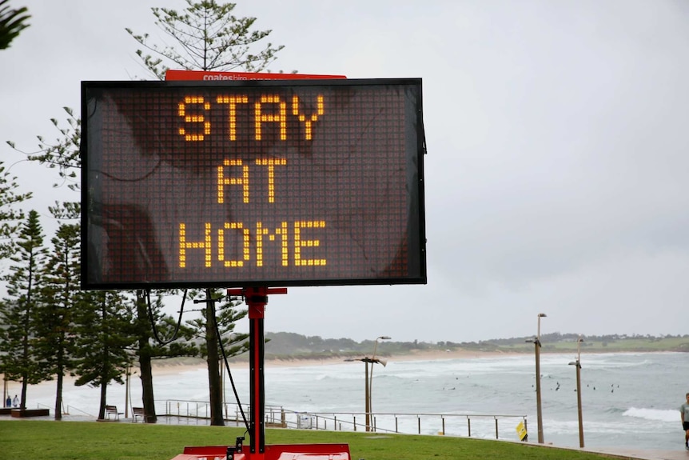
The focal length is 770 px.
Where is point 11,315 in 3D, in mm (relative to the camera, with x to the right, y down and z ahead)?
(-16977, 4361, 39094)

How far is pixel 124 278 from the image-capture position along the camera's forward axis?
18.9ft

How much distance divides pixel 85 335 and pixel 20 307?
7.38m

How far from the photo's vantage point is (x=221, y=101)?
19.7 feet

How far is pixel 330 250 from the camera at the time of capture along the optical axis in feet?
19.0

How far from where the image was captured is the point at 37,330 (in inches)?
1420

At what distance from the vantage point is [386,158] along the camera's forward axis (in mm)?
5902

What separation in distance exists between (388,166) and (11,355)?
125 ft

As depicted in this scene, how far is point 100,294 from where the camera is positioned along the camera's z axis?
3170 centimetres

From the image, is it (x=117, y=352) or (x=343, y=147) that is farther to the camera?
(x=117, y=352)

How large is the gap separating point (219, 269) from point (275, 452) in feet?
6.53

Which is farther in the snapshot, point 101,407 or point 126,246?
point 101,407

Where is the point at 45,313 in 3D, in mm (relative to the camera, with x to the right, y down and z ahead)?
(-13923, 3866, 35656)

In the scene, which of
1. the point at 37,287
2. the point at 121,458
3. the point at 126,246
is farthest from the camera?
the point at 37,287

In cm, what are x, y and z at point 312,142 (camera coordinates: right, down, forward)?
(-25, -67, 591)

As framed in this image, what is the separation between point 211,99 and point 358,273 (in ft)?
5.87

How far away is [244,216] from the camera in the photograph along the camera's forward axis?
5801 millimetres

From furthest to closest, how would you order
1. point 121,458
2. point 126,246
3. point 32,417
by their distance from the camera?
point 32,417
point 121,458
point 126,246

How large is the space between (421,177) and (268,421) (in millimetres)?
27738

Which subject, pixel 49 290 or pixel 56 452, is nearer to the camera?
pixel 56 452

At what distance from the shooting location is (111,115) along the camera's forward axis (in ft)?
19.5

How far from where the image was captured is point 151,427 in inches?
712

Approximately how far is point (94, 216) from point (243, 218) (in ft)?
3.72
